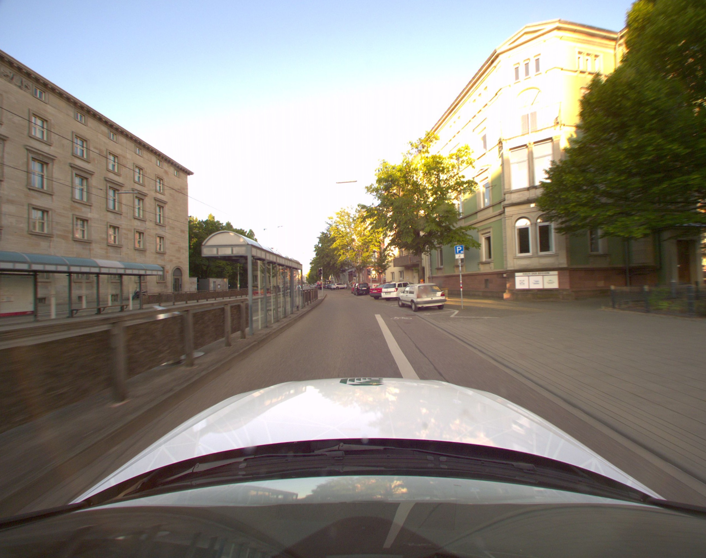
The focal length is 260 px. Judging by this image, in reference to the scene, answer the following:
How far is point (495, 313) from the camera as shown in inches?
444

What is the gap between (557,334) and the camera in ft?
22.0

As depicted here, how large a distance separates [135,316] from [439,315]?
1065cm

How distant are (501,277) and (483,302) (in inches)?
143

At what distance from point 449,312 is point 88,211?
121 feet

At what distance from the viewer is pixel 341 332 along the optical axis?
8331mm

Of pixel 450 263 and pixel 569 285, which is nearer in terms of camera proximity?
pixel 569 285

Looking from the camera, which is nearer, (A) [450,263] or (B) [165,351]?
(B) [165,351]

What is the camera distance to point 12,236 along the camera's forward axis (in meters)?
21.6

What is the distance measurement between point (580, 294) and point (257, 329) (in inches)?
693

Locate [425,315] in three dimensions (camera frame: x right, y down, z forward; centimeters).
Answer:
(301, 170, 1188)

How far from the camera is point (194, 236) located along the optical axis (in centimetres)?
5189

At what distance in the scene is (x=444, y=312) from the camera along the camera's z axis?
12.8 metres

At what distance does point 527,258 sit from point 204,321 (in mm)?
16526

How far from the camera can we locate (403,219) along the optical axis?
55.5ft

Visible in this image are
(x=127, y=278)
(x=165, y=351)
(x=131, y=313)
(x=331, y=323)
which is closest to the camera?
(x=131, y=313)

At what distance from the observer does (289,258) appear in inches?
502

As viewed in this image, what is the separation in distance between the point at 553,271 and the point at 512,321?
8.09 m

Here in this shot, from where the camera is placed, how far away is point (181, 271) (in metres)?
41.1

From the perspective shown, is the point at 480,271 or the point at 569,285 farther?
the point at 480,271

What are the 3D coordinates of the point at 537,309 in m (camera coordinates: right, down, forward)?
(7.78, 1.37, 11.44)

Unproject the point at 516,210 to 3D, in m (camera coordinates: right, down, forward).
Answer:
(9.38, -3.92, 15.61)

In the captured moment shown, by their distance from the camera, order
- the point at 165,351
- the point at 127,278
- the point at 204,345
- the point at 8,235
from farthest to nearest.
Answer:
the point at 127,278
the point at 8,235
the point at 204,345
the point at 165,351
